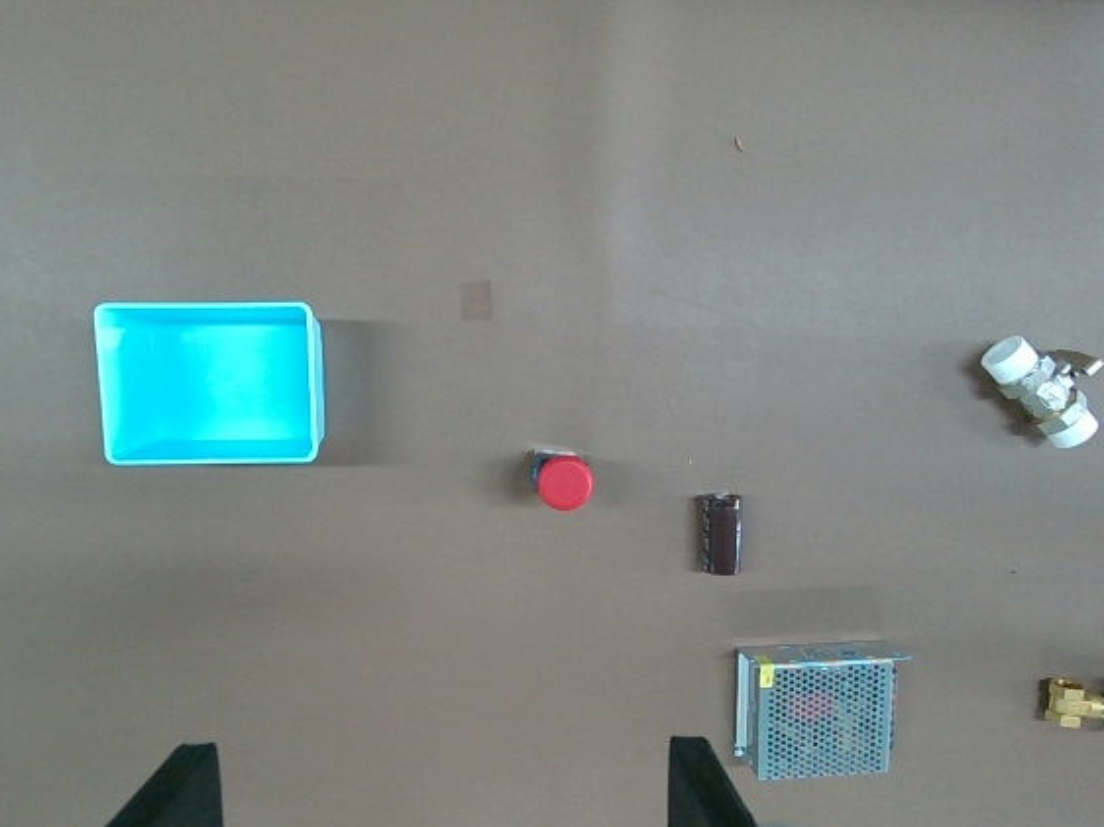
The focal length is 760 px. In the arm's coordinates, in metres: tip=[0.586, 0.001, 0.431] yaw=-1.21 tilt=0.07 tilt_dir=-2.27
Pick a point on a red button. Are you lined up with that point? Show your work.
Red button: at (564, 480)
Where the gripper would land: (465, 467)
Error right in the image ≈ 0.070 m
Error up in the image ≈ 0.000 m
Image right, in the arm's axes = (cos(yaw), sin(yaw)) = (cos(-1.21), sin(-1.21)) = (0.353, -0.936)
Image up, in the arm's axes = (-sin(yaw), cos(yaw)) = (0.936, 0.353)
Move = error right × image right + error up × image up = 0.070 × (0.353, -0.936) + 0.000 × (0.936, 0.353) = (0.025, -0.066) m
New position = tip + move = (0.586, 0.001) + (0.025, -0.066) = (0.611, -0.065) m
Length of the move = √(0.025² + (-0.066)²) = 0.071 m
Lined up (within 0.02 m)? 0.071 ≥ 0.02, so no
